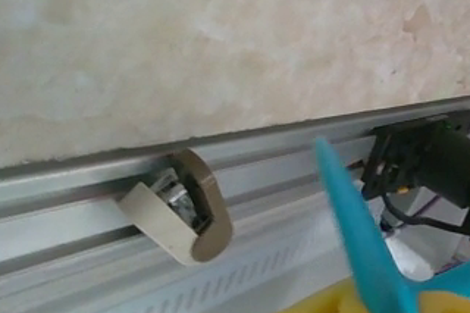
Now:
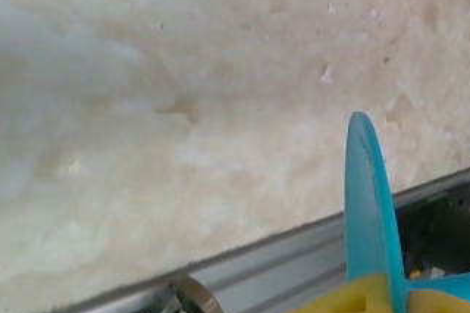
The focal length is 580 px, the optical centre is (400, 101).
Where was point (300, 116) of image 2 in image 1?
[320, 7]
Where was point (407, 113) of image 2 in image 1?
[424, 27]
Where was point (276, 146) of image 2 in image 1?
[292, 33]
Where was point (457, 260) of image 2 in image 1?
[448, 182]
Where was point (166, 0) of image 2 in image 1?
out of view
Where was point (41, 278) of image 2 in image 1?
[43, 124]
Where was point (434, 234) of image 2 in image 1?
[429, 154]
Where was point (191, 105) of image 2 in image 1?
out of view
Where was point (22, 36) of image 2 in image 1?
out of view
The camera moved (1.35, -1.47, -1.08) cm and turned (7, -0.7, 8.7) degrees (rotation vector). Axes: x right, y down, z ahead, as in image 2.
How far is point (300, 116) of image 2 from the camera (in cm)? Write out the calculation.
Same point in image 1: (320, 7)
Lens distortion: small
With the camera's turn undone = (320, 7) rotated by (-7, 0.7, -8.7) degrees = (320, 91)
Shift in y = 91 - 116 = -25 px
Pixels from centre = 91 - 101 = -10 px
Depth = (focal length * move down - pixels from centre * move ahead) / shift = (580 * (-1.47) - (-10) * (-1.08)) / (-25) = (-852.6 - 10.8) / (-25) = -863.4 / (-25) = 34.5 cm
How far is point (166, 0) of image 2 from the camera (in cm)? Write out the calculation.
Same point in image 1: out of view, so can't triangulate
Depth by eye ≈ 24.6 cm
